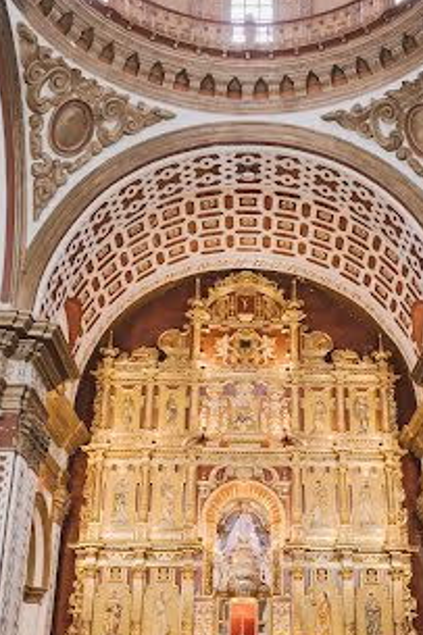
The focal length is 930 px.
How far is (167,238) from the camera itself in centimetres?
2139

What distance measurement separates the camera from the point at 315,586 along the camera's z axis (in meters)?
20.5

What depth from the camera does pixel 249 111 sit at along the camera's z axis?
58.2ft

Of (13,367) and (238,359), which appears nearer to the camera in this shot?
(13,367)

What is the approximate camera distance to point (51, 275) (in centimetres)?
1703

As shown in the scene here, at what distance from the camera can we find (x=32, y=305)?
16419 mm

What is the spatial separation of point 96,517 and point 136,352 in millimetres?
4007

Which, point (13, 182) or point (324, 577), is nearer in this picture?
point (13, 182)

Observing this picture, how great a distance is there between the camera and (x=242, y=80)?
17.6 m

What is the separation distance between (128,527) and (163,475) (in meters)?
1.40

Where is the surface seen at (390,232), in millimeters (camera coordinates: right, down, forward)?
(3590, -1712, 18526)

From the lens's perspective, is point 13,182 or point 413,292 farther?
point 413,292

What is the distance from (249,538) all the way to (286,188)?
7.86 m

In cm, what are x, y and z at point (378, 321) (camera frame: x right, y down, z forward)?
(408, 10, 2272)

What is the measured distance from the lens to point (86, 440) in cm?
2188

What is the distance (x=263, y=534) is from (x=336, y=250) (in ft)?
21.8

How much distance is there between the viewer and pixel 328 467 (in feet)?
70.8

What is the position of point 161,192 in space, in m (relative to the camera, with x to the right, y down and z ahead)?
(-1.03, -2.59, 19.30)

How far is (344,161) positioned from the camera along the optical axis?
17.5 m

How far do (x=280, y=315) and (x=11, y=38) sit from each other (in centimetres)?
1013

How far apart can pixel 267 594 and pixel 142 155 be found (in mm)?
9794
